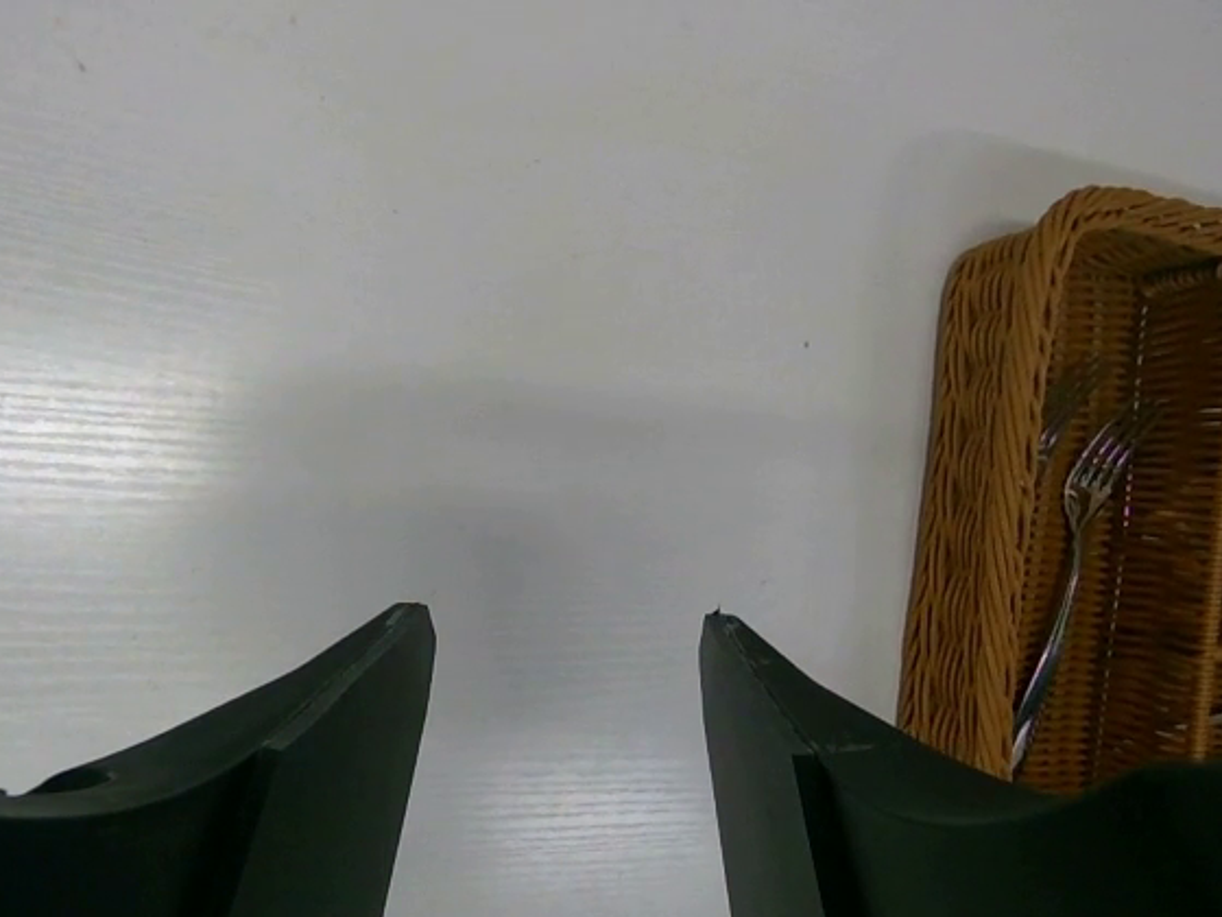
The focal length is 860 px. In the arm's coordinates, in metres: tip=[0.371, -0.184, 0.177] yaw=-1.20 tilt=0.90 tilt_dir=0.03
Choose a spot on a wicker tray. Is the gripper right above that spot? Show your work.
Wicker tray: pixel (1133, 278)
Spot straight below the gripper: (394, 556)
Offset right in the image ≈ 0.341 m
Offset up in the image ≈ 0.126 m
Image right, in the arm's axes = (cos(yaw), sin(yaw)) = (cos(-1.20), sin(-1.20)) = (0.362, -0.932)
Image up, in the arm's axes = (-sin(yaw), cos(yaw)) = (0.932, 0.362)
Move = offset right × image right + offset up × image up = 0.341 × (0.362, -0.932) + 0.126 × (0.932, 0.362) = (0.241, -0.272) m
Goal = tip + move = (0.371, -0.184) + (0.241, -0.272) = (0.612, -0.456) m
Length of the move = √(0.241² + (-0.272)²) = 0.363 m
Lined up (within 0.02 m)? 0.363 ≥ 0.02, so no
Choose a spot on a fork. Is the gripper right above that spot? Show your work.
Fork: pixel (1105, 459)
Spot straight below the gripper: (394, 556)
Offset right in the image ≈ 0.326 m
Offset up in the image ≈ 0.040 m
Image right, in the arm's axes = (cos(yaw), sin(yaw)) = (cos(-1.20), sin(-1.20)) = (0.362, -0.932)
Image up, in the arm's axes = (-sin(yaw), cos(yaw)) = (0.932, 0.362)
Move = offset right × image right + offset up × image up = 0.326 × (0.362, -0.932) + 0.040 × (0.932, 0.362) = (0.155, -0.289) m
Goal = tip + move = (0.371, -0.184) + (0.155, -0.289) = (0.526, -0.473) m
Length of the move = √(0.155² + (-0.289)²) = 0.328 m
Lined up (within 0.02 m)? 0.328 ≥ 0.02, so no
